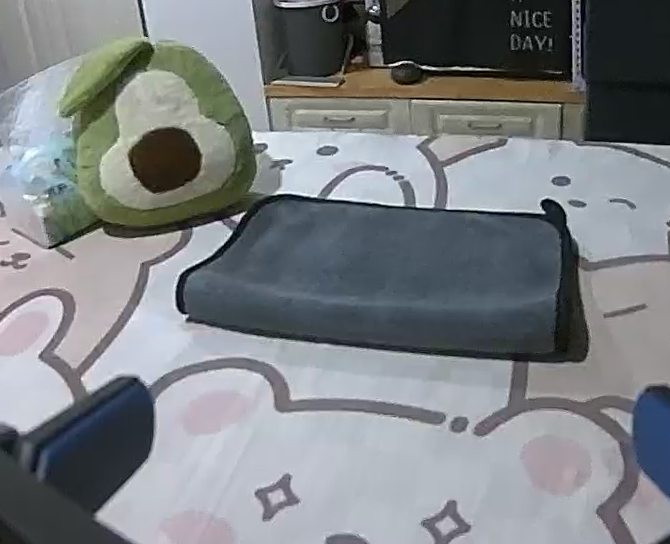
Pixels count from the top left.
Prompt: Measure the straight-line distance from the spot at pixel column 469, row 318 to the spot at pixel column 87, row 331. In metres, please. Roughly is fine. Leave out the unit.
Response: 0.31

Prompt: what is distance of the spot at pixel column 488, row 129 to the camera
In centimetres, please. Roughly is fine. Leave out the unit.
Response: 232

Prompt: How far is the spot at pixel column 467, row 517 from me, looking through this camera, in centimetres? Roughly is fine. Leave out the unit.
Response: 41

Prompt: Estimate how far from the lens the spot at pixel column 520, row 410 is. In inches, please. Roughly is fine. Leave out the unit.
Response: 18

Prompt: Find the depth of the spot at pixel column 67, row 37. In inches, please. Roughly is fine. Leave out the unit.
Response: 103

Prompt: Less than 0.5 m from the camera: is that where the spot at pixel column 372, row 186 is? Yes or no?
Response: no

